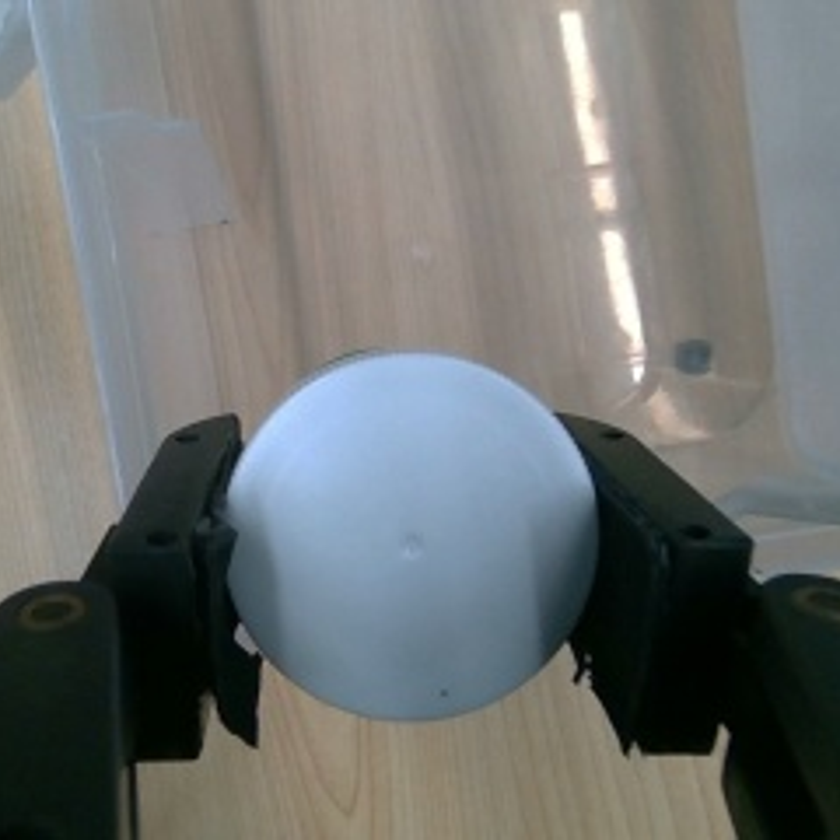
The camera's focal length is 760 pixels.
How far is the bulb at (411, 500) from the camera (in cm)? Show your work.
Physical span: about 4.1 cm
Edges: (411, 355), (411, 719)
Apparent span = 719 - 355 = 364 px
Distance = focal length * physical span / apparent span = 760 * 4.1 / 364 = 8.6 cm
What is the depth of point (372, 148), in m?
0.229
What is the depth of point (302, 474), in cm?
8.4
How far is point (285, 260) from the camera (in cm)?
23.2
